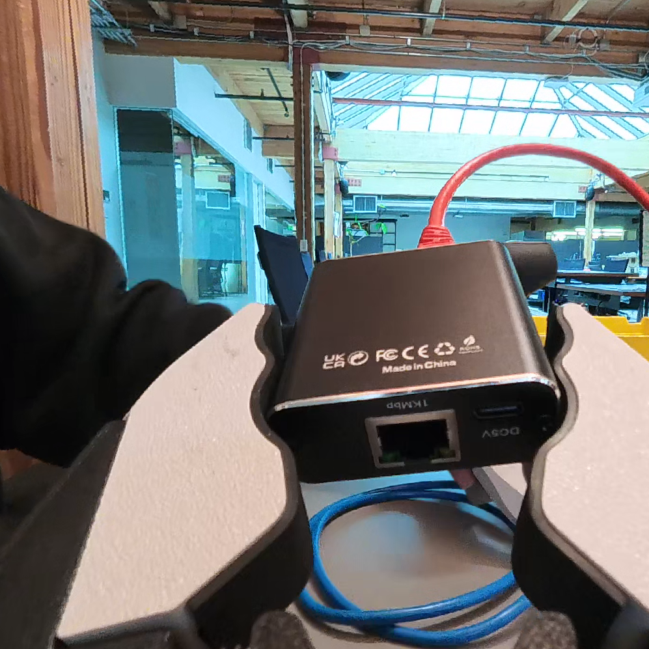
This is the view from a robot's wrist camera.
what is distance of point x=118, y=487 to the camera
8.2 cm

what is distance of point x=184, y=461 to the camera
8.5 cm

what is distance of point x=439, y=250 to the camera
12.5 cm

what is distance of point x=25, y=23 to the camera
84.1 cm

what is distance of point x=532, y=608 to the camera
24.5 cm

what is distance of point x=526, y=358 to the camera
8.6 cm

